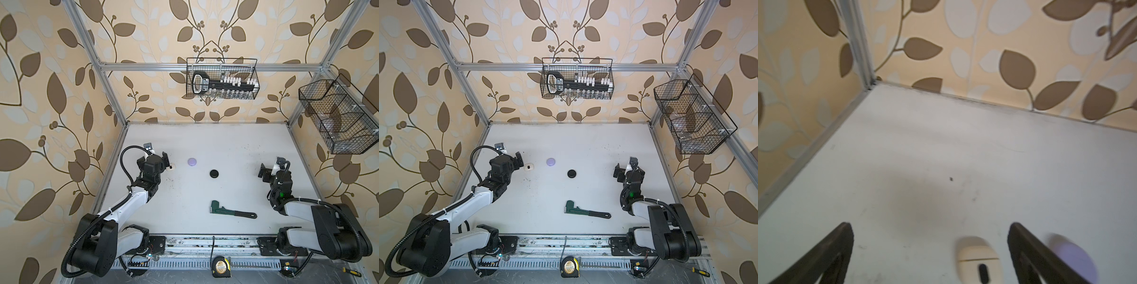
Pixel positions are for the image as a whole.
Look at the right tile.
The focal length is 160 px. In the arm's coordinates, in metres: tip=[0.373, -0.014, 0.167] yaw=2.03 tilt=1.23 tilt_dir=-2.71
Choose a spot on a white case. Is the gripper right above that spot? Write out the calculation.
White case: at (978, 261)
Spot straight below the gripper: (922, 273)
Error right in the picture ≈ 0.068 m
Error up in the picture ≈ 0.007 m
Picture right, in the arm's axes = (cos(yaw), sin(yaw)) = (cos(2.03), sin(2.03)) = (-0.443, 0.896)
Picture up, in the arm's axes = (-sin(yaw), cos(yaw)) = (-0.896, -0.443)
Move = error right × picture right + error up × picture up = 0.068 × (-0.443, 0.896) + 0.007 × (-0.896, -0.443) = (-0.036, 0.058) m
Goal = tip + move = (0.373, -0.014) + (-0.036, 0.058) = (0.337, 0.044) m
Length of the move = √((-0.036)² + 0.058²) = 0.068 m
Lined up (within 0.02 m)? 0.068 ≥ 0.02, so no
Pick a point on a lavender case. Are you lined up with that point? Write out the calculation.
Lavender case: at (1071, 257)
Spot straight below the gripper: (922, 273)
Error right in the picture ≈ 0.194 m
Error up in the picture ≈ 0.010 m
Picture right, in the arm's axes = (cos(yaw), sin(yaw)) = (cos(2.03), sin(2.03)) = (-0.443, 0.896)
Picture up, in the arm's axes = (-sin(yaw), cos(yaw)) = (-0.896, -0.443)
Move = error right × picture right + error up × picture up = 0.194 × (-0.443, 0.896) + 0.010 × (-0.896, -0.443) = (-0.095, 0.169) m
Goal = tip + move = (0.373, -0.014) + (-0.095, 0.169) = (0.278, 0.155) m
Length of the move = √((-0.095)² + 0.169²) = 0.194 m
Lined up (within 0.02 m)? 0.194 ≥ 0.02, so no
